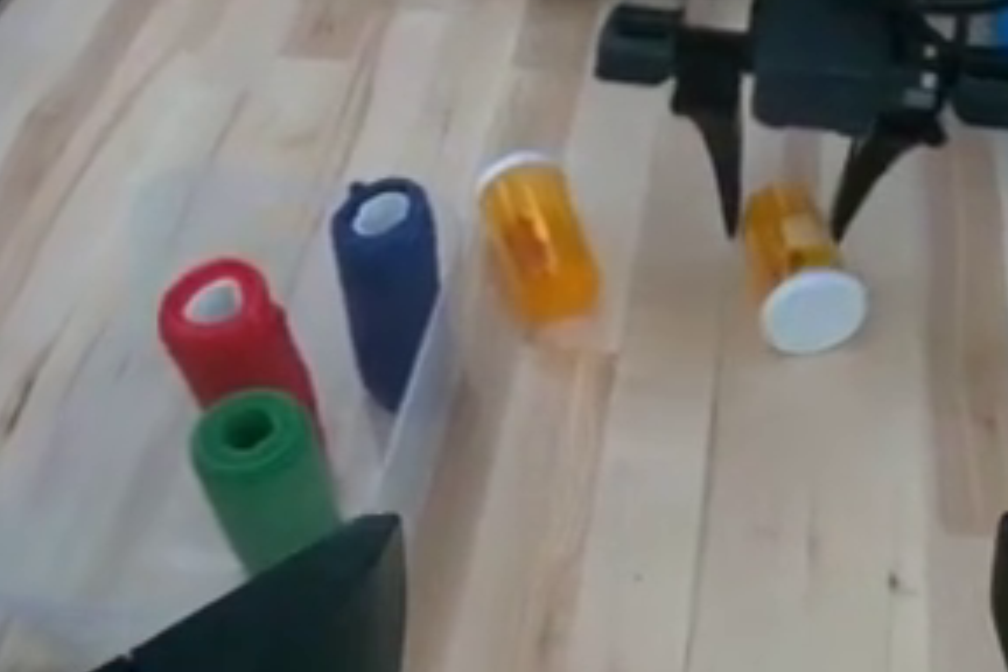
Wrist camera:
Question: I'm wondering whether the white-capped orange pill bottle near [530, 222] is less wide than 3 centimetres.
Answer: no

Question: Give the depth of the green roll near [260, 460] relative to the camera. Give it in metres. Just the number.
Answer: 0.353

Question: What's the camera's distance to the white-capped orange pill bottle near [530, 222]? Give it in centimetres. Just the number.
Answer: 52.5

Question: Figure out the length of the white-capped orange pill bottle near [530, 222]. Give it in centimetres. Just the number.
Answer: 8.2

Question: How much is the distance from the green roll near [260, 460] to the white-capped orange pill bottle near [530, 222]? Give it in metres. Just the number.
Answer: 0.210

